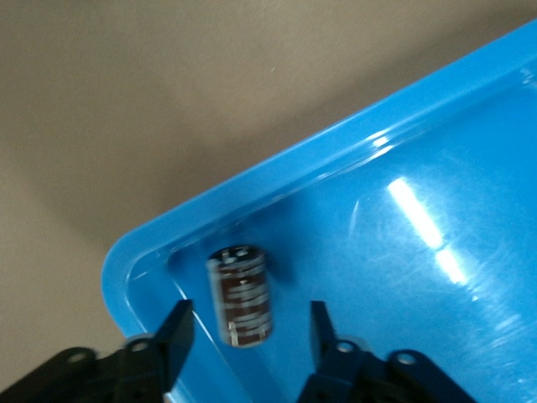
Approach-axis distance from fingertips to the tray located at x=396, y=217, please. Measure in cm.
1.0 centimetres
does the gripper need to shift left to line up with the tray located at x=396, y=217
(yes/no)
no
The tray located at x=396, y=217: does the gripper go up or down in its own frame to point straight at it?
up
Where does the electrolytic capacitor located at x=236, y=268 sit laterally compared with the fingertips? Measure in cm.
left by 0.7 centimetres
